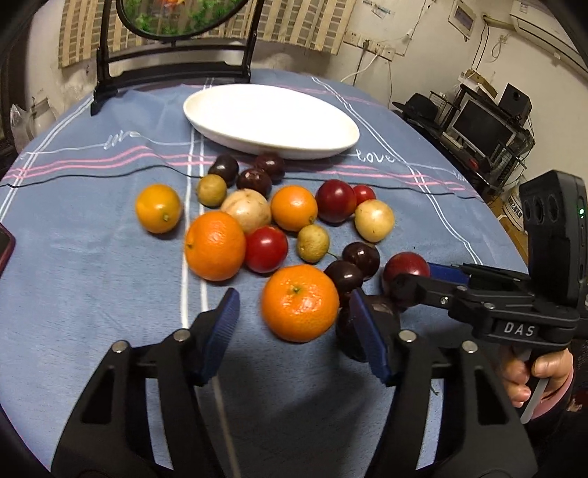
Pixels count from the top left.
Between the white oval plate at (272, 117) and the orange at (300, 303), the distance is 303 mm.
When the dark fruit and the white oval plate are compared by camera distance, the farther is the white oval plate.
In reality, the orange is 44 mm wide.
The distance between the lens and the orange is 113 mm.
